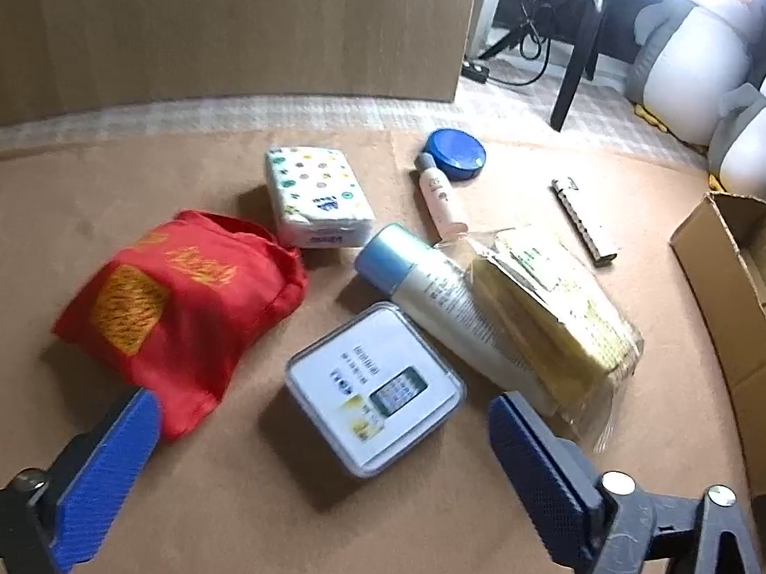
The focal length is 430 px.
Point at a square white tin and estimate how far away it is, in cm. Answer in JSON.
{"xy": [374, 397], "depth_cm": 19.5}
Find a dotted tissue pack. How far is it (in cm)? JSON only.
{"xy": [318, 195], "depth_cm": 24.6}
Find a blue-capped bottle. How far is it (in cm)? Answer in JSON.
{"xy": [450, 305], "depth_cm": 22.0}
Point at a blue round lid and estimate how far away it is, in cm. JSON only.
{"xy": [454, 152], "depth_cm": 31.2}
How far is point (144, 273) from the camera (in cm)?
19.8
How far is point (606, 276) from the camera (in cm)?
27.2
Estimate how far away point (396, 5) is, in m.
0.307
